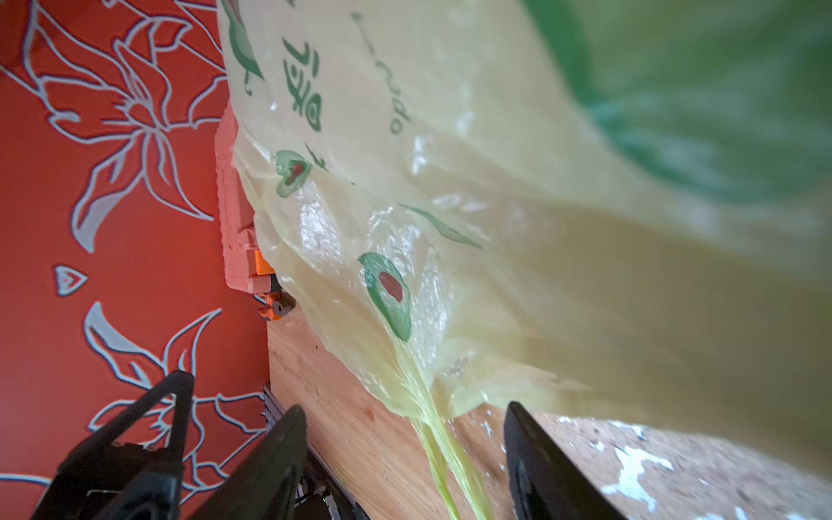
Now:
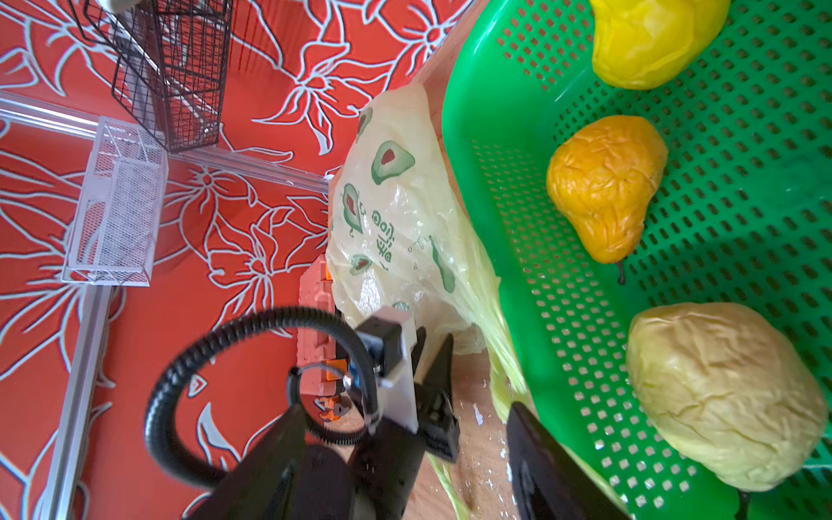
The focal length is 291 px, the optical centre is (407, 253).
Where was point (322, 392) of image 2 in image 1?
[251, 289]
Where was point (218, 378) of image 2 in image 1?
[104, 272]
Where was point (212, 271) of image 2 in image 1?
[54, 112]
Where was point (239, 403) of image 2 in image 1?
[146, 300]
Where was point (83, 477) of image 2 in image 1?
out of view
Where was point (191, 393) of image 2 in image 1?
[63, 290]
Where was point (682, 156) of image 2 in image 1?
out of view
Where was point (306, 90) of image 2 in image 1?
out of view
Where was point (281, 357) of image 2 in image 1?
[199, 246]
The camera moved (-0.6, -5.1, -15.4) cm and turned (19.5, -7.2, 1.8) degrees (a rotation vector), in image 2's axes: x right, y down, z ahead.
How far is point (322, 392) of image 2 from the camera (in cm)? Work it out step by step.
Same point in image 1: (251, 289)
Lens distortion: small, but non-square pixels can throw off triangulation
Depth ~ 55.8 cm
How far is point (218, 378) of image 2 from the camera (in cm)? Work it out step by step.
Same point in image 1: (104, 272)
Lens distortion: small
Corrected for the turn = (104, 272) rotated by (-19.5, 7.2, -1.8) degrees = (153, 378)
Parallax in x = 153 - 218 = -65 px
Pixels from centre = 153 - 407 = -254 px
Depth = (focal length * move right - pixels from centre * move ahead) / parallax = (291 * (-0.6) - (-254) * (-15.4)) / (-65) = (-174.6 - 3911.6) / (-65) = -4086.2 / (-65) = 62.9 cm
